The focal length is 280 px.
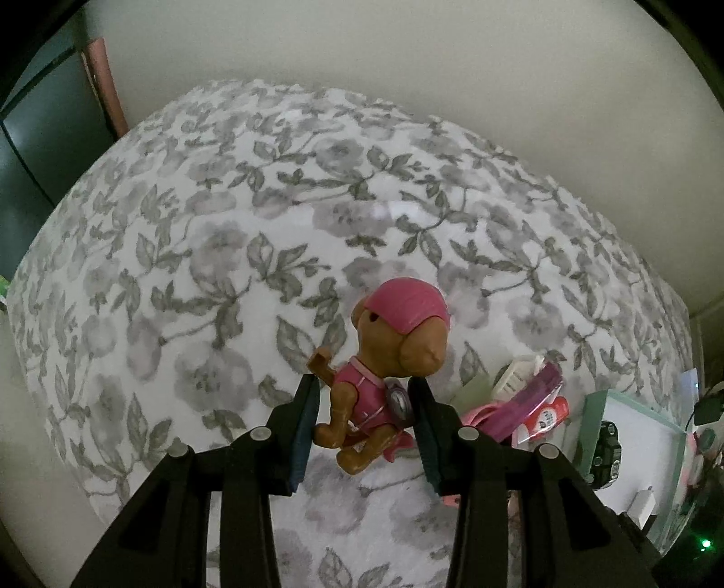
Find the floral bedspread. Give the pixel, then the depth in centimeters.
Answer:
(226, 272), 22.8 centimeters

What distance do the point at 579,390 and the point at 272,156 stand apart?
17.23 inches

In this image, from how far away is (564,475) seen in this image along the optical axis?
0.052 metres

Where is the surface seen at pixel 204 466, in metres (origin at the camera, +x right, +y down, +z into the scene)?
(-0.047, 0.047, 0.065)

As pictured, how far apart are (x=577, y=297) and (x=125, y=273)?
0.504 meters

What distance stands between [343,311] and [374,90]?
0.430 meters

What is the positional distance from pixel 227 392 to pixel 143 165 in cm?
39.0

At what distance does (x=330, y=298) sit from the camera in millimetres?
226

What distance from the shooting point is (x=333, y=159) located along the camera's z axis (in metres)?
0.297

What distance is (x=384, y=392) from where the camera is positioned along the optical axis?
10.1 centimetres

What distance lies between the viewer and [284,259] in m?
0.236

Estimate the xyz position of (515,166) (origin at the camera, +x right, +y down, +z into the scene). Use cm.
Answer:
(23.2, -21.8, 33.1)

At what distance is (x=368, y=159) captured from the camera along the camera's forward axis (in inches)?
11.84

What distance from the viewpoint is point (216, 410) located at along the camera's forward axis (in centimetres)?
18.3

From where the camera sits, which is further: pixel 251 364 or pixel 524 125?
pixel 524 125

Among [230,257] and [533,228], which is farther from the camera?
[533,228]

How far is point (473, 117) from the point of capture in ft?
1.157

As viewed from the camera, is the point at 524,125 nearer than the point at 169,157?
No
